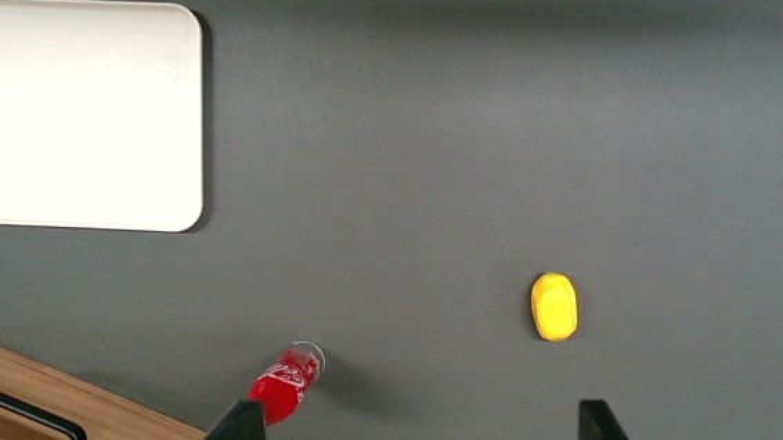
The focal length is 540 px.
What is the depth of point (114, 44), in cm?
62.5
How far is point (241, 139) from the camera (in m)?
0.636
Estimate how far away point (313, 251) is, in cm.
64.9
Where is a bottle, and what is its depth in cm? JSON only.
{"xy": [281, 386], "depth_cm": 54.5}
